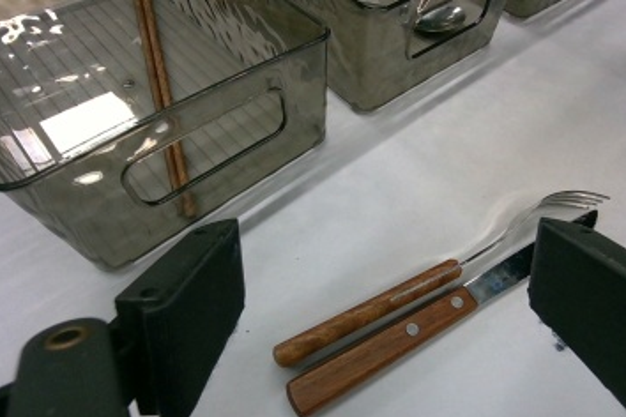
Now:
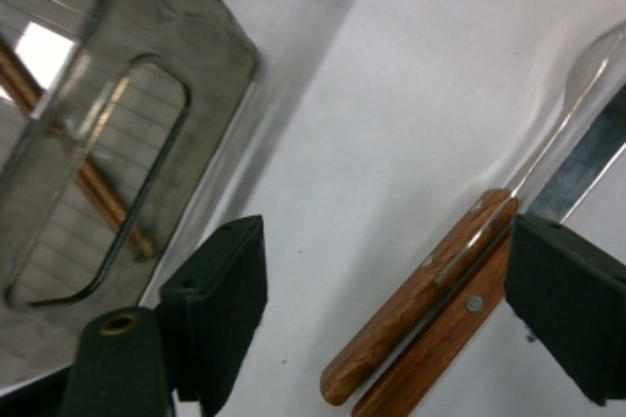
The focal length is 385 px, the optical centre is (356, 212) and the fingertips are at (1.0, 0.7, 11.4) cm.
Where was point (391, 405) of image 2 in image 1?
[325, 382]
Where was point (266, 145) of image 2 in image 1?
[304, 186]
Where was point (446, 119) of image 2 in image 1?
[429, 215]
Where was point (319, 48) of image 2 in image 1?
[363, 148]
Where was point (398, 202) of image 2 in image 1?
[380, 251]
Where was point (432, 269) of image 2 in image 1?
[391, 291]
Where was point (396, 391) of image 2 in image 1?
[332, 373]
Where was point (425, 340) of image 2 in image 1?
[368, 342]
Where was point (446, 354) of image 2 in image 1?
[380, 358]
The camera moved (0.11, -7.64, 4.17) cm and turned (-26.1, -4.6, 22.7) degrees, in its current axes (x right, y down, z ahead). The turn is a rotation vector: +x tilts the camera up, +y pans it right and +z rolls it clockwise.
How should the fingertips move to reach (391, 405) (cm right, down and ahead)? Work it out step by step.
Match in image 1: (325, 382)
Lens distortion: small
Corrected for the turn = (325, 382) rotated by (26.1, 4.6, -22.7) degrees = (386, 194)
Disparity in y = 194 - 405 = -211 px
Pixels from centre = 194 - 212 = -18 px
Depth = (focal length · move down - pixels from centre · move ahead) / disparity = (385 · (-7.64) - (-18) · 4.17) / (-211) = (-2941.4 - (-75.06)) / (-211) = -2866.34 / (-211) = 13.6 cm
Right of the camera = (x - centre x) · depth / focal length = (391 - 356) · 13.6 / 385 = 1.2 cm
Down from the camera = (y - centre y) · depth / focal length = (405 - 212) · 13.6 / 385 = 6.8 cm
From the fingertips = (right, down, depth) - fingertips = (1.2, 6.8, 13.6) - (1.0, 0.7, 11.4) = (0.2, 6.1, 2.2) cm
Between the fingers? no
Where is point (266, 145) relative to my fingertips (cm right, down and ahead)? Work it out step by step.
Match in image 1: (304, 186)
Lens distortion: small
Corrected for the turn = (304, 186) rotated by (26.1, 4.6, -22.7) degrees = (286, 17)
Disparity in y = 17 - 145 = -128 px
Pixels from centre = 17 - 212 = -195 px
Depth = (focal length · move down - pixels from centre · move ahead) / disparity = (385 · (-7.64) - (-195) · 4.17) / (-128) = (-2941.4 - (-813.15)) / (-128) = -2128.25 / (-128) = 16.6 cm
Right of the camera = (x - centre x) · depth / focal length = (266 - 356) · 16.6 / 385 = -3.9 cm
Down from the camera = (y - centre y) · depth / focal length = (145 - 212) · 16.6 / 385 = -2.9 cm
From the fingertips = (right, down, depth) - fingertips = (-3.9, -2.9, 16.6) - (1.0, 0.7, 11.4) = (-4.9, -3.6, 5.2) cm
Between the fingers? no
